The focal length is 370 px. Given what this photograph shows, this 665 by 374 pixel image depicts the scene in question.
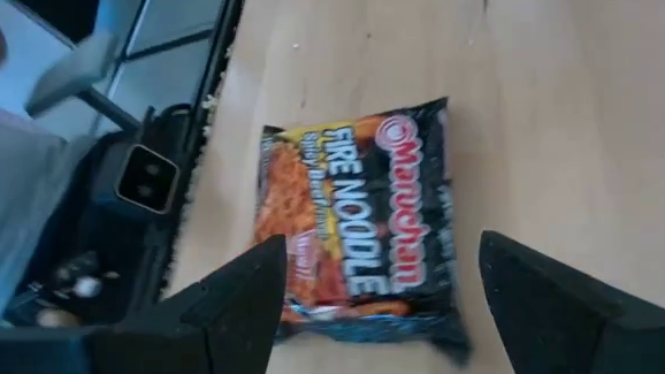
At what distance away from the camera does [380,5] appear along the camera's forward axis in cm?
30.6

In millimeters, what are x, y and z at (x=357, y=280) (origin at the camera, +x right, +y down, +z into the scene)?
(12, 45, 180)

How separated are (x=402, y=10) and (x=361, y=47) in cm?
4.3

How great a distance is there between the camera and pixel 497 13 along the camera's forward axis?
0.837 ft

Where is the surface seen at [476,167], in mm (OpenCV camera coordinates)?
(85, -11, 216)

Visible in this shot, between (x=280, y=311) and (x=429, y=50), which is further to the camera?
(x=429, y=50)

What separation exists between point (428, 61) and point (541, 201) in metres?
0.126

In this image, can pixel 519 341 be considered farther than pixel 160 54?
No

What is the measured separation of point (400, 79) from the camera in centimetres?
26.5

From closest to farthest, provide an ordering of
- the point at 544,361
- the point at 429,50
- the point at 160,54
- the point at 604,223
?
the point at 544,361 < the point at 604,223 < the point at 429,50 < the point at 160,54

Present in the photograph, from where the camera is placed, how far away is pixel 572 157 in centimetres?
19.6

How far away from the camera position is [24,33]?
179.3 centimetres

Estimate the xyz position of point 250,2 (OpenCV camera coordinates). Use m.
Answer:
(-0.084, -0.188, 0.386)

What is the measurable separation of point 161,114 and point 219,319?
0.288 meters

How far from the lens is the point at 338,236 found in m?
0.192

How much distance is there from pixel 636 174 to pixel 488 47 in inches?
4.70

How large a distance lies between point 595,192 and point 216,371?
0.650 feet

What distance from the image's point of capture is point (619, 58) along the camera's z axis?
0.208 m

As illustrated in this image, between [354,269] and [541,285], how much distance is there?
114mm

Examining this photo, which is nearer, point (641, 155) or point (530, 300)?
point (530, 300)

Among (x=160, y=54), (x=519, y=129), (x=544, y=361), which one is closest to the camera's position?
(x=544, y=361)

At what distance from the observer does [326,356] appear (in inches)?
8.10

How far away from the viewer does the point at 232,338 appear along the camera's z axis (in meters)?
0.066
